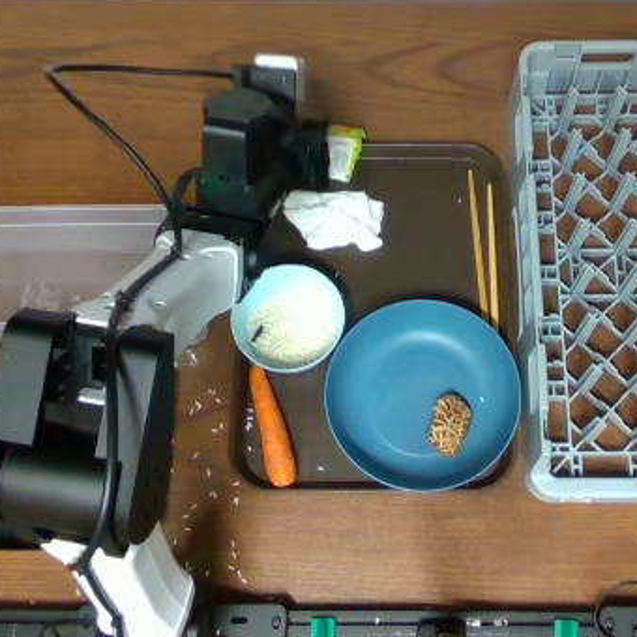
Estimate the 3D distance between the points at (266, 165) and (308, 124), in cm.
10.9
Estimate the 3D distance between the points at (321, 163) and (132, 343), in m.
0.37
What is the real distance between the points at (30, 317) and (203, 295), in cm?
13.9
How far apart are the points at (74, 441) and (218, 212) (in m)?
0.28
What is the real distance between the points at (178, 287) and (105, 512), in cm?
16.1
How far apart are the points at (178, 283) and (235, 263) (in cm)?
8.4
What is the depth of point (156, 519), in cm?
52.3
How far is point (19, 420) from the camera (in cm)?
48.0
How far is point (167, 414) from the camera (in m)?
0.51
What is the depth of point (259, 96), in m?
0.71
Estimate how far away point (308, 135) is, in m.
0.80
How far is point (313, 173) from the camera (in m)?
0.82
